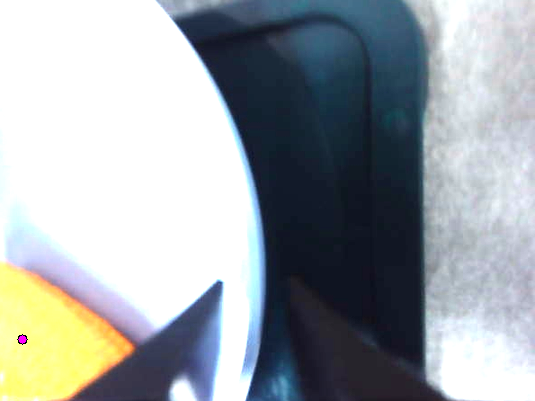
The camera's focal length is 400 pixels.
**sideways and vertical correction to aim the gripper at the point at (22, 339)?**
0.087 m left, then 0.034 m down

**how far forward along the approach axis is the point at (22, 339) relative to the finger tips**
~0.018 m

